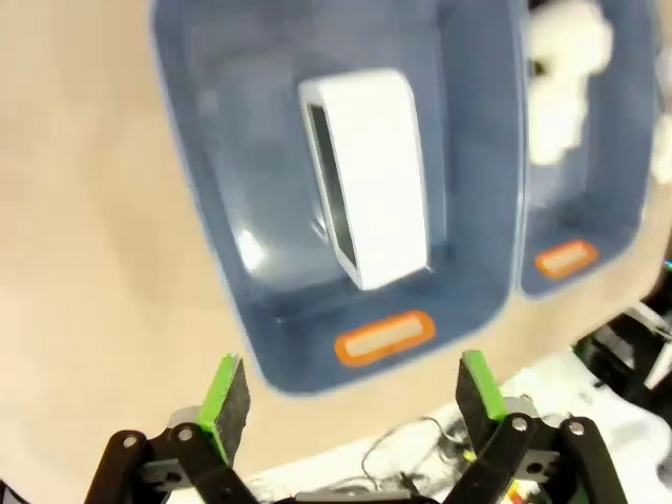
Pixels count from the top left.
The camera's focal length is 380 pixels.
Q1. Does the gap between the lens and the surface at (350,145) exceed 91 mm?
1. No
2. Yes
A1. 2.

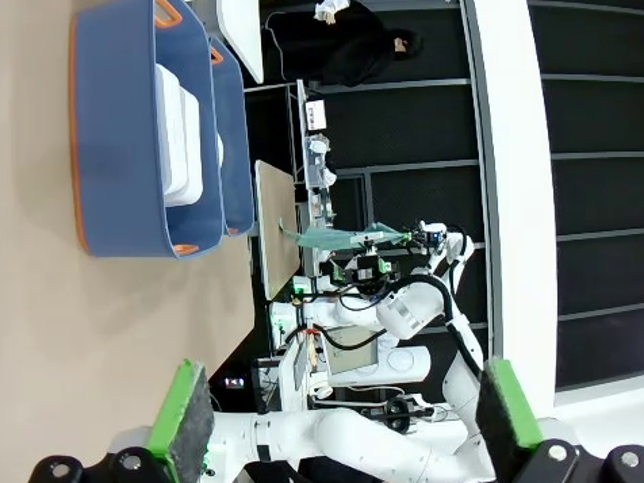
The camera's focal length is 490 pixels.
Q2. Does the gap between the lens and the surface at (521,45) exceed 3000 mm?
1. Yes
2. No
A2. 1.

